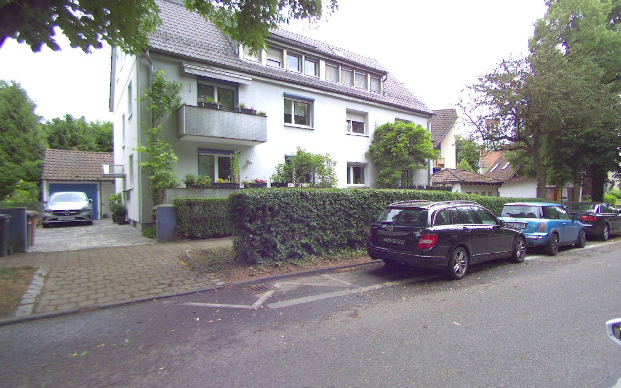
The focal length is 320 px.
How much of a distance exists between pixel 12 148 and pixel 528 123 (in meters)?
29.6

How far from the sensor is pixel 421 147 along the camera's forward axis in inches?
668

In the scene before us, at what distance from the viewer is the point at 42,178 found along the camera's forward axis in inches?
697

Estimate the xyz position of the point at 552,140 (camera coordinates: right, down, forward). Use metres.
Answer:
(14.63, -3.26, 19.41)

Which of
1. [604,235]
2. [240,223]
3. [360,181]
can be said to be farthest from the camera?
[360,181]

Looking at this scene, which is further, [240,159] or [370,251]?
[240,159]

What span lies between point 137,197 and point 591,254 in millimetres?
14412

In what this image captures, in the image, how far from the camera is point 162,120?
12185 millimetres

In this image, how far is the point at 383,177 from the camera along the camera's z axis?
1792cm

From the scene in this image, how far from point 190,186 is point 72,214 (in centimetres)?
687

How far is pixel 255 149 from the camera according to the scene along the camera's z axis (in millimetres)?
14486

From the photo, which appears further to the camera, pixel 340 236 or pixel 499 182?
pixel 499 182

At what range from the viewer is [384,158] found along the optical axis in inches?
718

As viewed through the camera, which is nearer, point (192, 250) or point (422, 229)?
point (422, 229)

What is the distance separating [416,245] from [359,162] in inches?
518

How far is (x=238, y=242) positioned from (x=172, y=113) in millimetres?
7977

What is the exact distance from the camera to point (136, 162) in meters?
11.7

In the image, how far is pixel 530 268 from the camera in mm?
6822

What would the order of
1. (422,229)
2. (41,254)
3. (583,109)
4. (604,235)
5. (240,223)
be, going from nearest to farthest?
(422,229), (240,223), (41,254), (604,235), (583,109)

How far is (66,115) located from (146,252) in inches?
1185

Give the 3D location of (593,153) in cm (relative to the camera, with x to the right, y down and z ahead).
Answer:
(1676, -245, 1904)

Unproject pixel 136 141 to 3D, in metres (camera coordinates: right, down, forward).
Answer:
(-6.51, -1.95, 11.74)

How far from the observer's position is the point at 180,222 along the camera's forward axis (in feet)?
32.1
